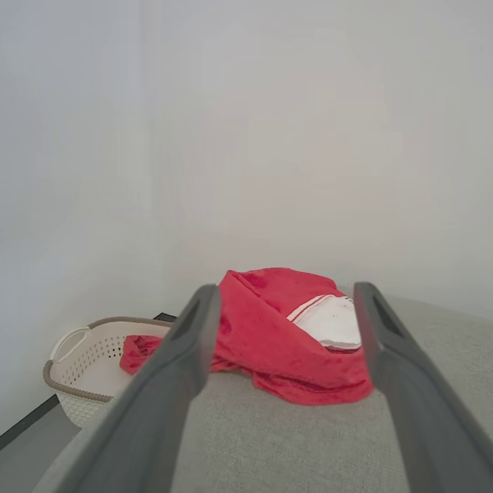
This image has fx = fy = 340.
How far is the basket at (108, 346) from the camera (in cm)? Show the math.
Actual size ~ 25.3 cm
Edge pixels: (57, 395), (139, 318)
Apparent size = sqrt((139 - 57)**2 + (395 - 318)**2) = 112 px
Depth = focal length * actual size / apparent size = 340 * 25.3 / 112 = 76.8 cm
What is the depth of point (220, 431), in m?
0.32
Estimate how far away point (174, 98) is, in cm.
75.4
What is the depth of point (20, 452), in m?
0.64
